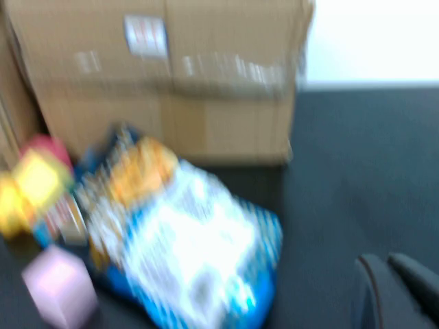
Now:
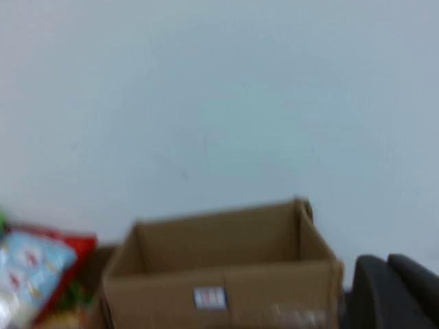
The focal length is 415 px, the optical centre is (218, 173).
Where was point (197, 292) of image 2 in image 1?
[130, 23]
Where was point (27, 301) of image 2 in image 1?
out of view
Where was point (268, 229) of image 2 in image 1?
out of view
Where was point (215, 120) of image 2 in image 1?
out of view
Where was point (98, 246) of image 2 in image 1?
out of view
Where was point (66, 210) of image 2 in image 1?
out of view
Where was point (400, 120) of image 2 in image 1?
out of view
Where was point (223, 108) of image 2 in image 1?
out of view
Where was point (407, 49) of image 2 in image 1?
out of view
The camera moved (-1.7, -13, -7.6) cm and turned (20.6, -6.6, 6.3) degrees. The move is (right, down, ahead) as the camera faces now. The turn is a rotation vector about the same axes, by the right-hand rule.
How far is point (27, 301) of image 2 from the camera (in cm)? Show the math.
Match in image 1: out of view, so can't triangulate
Estimated depth ≈ 56.2 cm
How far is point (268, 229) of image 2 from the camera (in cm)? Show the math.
Match in image 1: out of view, so can't triangulate
Estimated depth ≈ 66.8 cm
